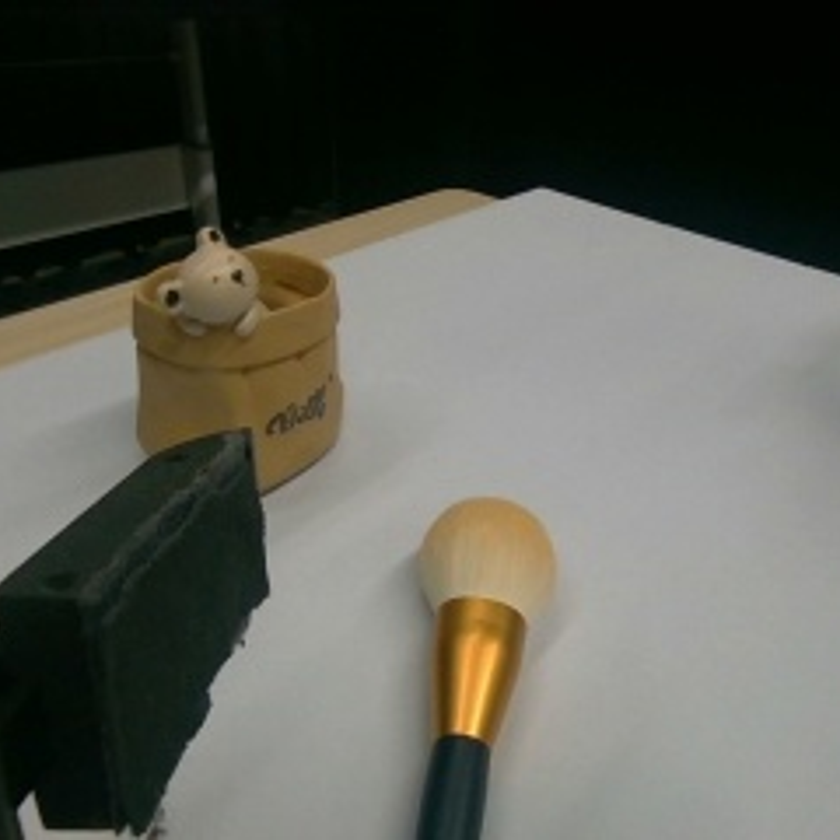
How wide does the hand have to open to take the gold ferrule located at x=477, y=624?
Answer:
Approximately 2.4 centimeters.
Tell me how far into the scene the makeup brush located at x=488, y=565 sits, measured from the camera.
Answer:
Approximately 24.6 centimeters.
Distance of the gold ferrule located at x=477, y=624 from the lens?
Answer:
Approximately 23.3 centimeters.
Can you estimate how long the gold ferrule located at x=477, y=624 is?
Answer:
Approximately 4.2 centimeters.
